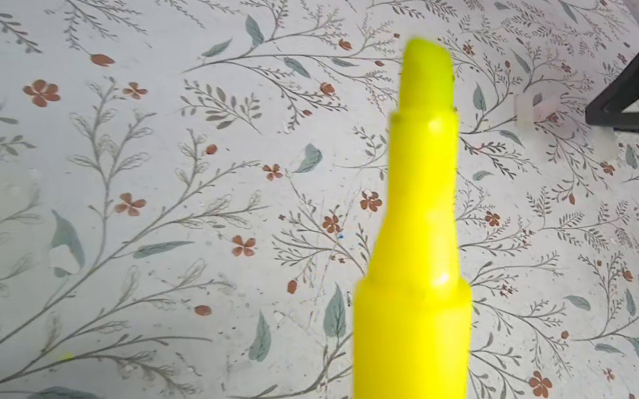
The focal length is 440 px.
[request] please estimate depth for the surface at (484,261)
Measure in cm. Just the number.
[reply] 31.2
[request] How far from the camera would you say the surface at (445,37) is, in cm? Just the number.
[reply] 43.4
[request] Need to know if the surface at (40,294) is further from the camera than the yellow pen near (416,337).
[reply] yes
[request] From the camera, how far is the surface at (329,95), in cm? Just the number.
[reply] 35.2
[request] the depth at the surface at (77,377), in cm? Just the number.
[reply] 22.1
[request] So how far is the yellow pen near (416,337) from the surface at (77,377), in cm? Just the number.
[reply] 21.7
